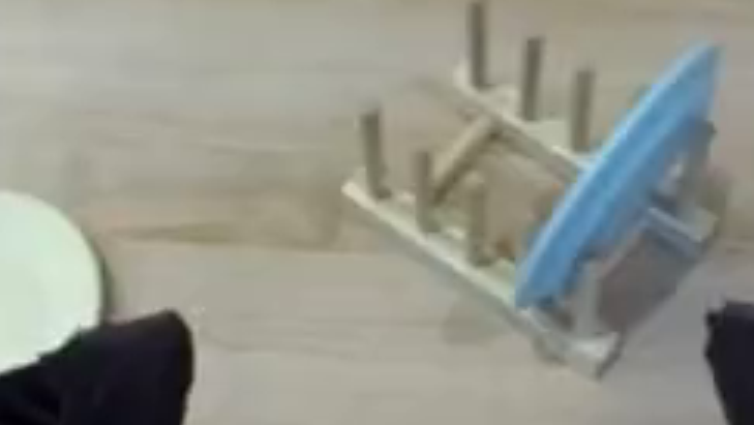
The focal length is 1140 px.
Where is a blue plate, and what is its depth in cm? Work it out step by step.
Location: (603, 203)
Edges: (526, 306), (718, 51)
Apparent span = sqrt((718 - 526)^2 + (306 - 51)^2) = 319 px
Physical span: about 10.4 cm
Distance from the camera = focal length * physical span / apparent span = 1140 * 10.4 / 319 = 37.2 cm
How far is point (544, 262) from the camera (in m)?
0.36
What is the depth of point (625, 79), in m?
0.50
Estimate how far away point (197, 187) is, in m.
0.48
